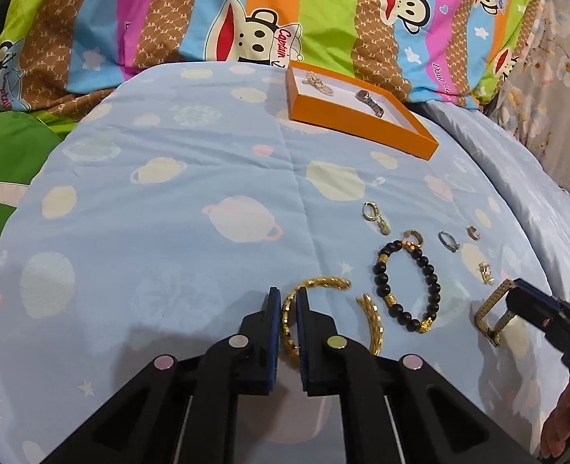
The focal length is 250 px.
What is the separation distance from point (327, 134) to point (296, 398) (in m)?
0.25

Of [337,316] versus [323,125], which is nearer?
[337,316]

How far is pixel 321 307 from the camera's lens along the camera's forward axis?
13.2cm

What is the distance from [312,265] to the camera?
0.15 metres

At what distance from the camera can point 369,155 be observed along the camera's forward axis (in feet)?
0.81

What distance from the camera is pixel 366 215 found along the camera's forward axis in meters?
0.19

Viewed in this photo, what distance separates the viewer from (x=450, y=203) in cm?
23.8

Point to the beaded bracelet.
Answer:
(407, 286)

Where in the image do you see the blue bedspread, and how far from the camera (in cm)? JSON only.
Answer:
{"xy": [168, 210], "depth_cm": 14.7}

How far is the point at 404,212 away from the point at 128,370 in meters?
0.23

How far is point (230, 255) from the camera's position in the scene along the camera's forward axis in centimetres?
13.9

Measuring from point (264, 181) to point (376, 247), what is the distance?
0.318 feet

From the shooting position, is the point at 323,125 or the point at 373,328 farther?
the point at 323,125

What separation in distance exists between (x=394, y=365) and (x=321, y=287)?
0.07 meters

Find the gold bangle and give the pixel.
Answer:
(327, 314)

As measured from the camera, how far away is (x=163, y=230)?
0.14 m

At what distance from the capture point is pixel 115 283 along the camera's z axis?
10.9cm

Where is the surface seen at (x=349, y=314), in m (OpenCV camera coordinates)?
(0.037, 0.047, 0.133)

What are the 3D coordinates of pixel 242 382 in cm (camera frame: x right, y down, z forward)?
(-1.3, 4.7, 6.6)

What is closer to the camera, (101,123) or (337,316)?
(337,316)
